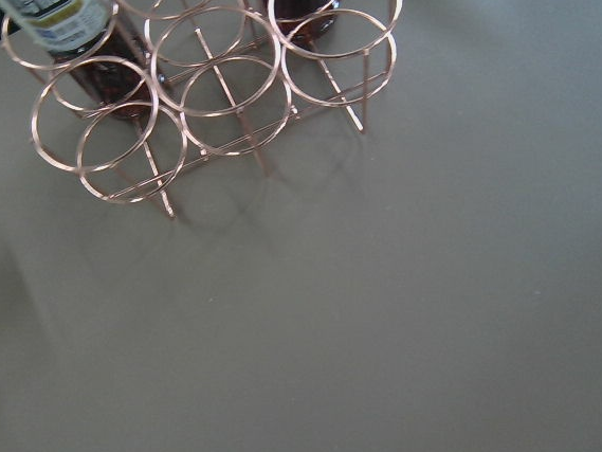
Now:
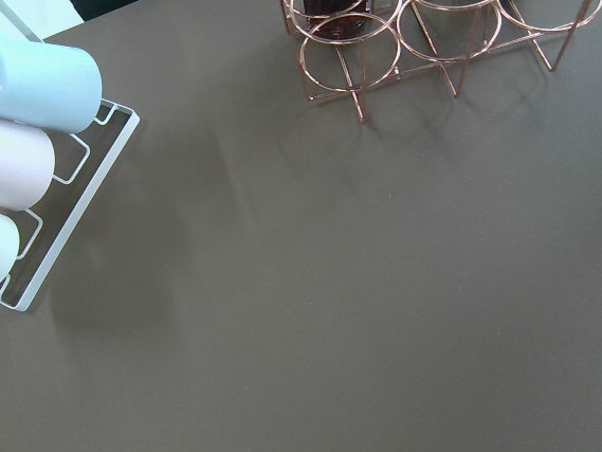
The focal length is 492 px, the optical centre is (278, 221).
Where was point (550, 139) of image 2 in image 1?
[368, 212]
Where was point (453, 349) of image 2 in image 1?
out of view
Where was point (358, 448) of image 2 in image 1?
out of view
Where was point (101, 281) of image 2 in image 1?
out of view
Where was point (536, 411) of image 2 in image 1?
out of view
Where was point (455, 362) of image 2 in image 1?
out of view
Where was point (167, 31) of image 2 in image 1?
out of view
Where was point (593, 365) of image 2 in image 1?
out of view
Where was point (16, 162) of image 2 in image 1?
out of view
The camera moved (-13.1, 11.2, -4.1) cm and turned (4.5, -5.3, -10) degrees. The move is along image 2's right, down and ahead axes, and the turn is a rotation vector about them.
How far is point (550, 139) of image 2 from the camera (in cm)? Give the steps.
In image 1: (368, 212)
Lens distortion: small
Corrected for the turn = (368, 212) rotated by (-4.5, 5.3, 10) degrees = (413, 271)
Disparity in x = 413 - 550 = -137 px
Pixels from centre = 413 - 278 = 135 px
Depth = (focal length * move right - pixels from centre * move ahead) / disparity = (492 * (-13.1) - 135 * (-4.1)) / (-137) = (-6445.2 - (-553.5)) / (-137) = -5891.7 / (-137) = 43.0 cm
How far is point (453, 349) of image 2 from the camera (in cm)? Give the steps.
In image 1: out of view, so can't triangulate
Estimated depth: about 38.3 cm
